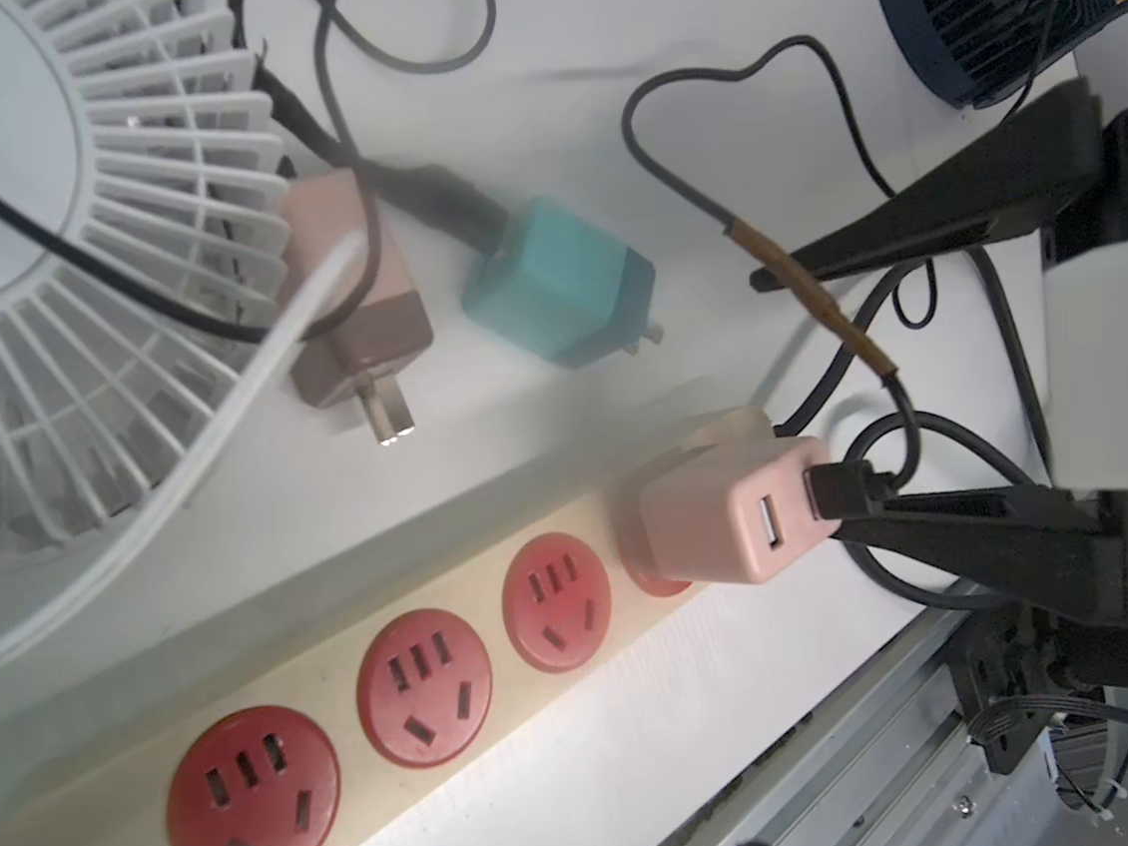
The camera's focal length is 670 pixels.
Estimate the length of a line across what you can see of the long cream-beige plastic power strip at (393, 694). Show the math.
Real size ≈ 4.7 cm
Edge pixels: (349, 618), (443, 780)
Size in the image = sqrt((443 - 349)^2 + (780 - 618)^2) = 187 px
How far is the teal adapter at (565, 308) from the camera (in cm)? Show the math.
Real size ≈ 4.2 cm
Edge pixels: (538, 355), (609, 234)
Size in the image = sqrt((609 - 538)^2 + (355 - 234)^2) = 140 px
Depth = focal length * real size / size in the image = 670 * 4.2 / 140 = 20.1 cm
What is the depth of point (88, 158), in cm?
11.3
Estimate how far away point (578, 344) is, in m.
0.22
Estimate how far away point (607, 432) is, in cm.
24.5
